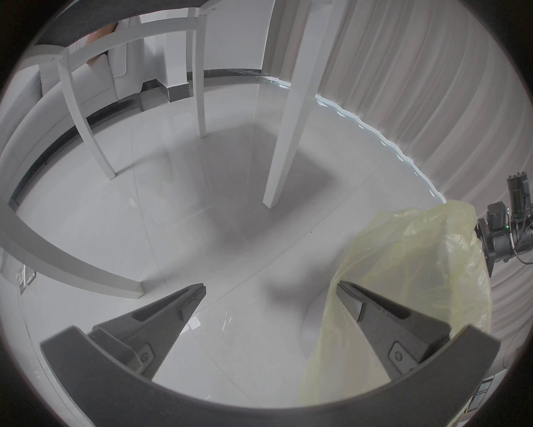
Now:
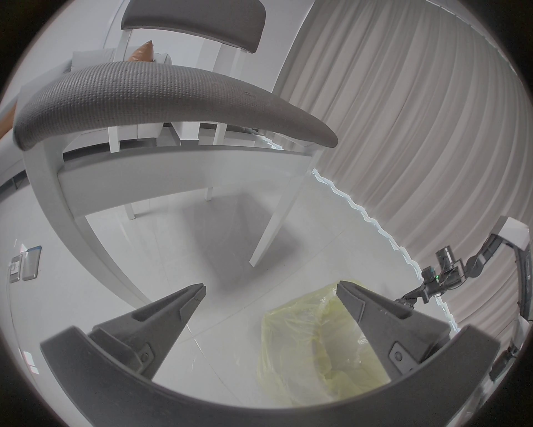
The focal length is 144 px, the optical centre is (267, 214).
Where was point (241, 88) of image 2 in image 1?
moved
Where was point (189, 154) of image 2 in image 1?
moved
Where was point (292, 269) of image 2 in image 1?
[325, 210]
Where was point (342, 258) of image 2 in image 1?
[385, 198]
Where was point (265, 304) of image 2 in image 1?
[291, 263]
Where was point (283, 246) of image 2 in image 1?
[309, 179]
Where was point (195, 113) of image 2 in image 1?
moved
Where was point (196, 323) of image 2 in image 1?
hidden
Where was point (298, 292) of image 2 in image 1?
[337, 242]
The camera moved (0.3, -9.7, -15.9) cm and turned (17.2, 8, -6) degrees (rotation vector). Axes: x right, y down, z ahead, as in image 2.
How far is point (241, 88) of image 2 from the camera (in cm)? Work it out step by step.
In image 1: it moved, so can't triangulate
Estimated depth ≈ 7.8 cm
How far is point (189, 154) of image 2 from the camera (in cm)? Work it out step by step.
In image 1: it moved, so can't triangulate
Estimated depth ≈ 10.3 cm
